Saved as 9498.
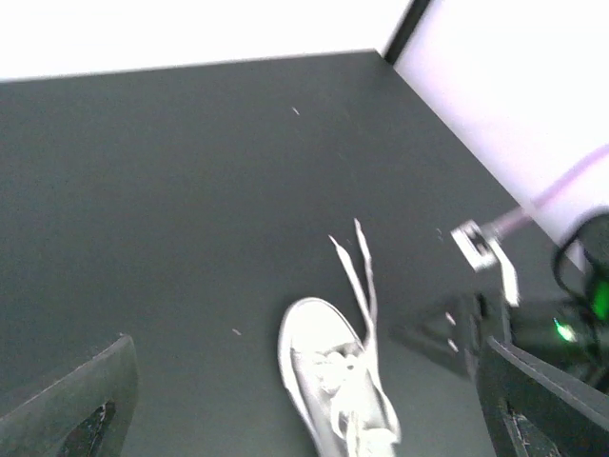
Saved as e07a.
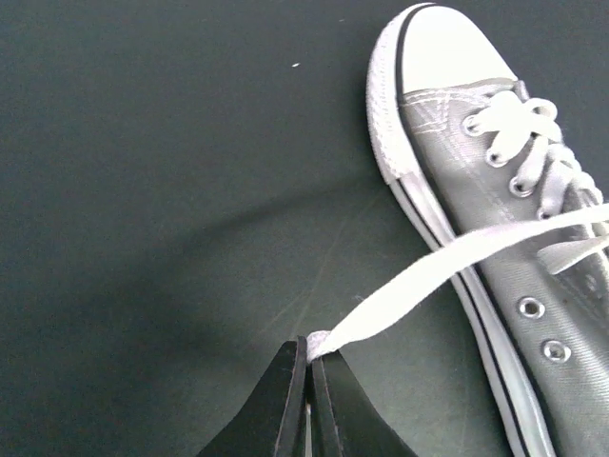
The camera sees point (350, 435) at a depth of 53mm.
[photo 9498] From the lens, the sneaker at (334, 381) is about 349mm away.
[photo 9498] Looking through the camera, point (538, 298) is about 568mm away.
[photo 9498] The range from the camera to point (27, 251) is 379mm.
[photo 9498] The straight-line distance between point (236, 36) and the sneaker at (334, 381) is 559mm.
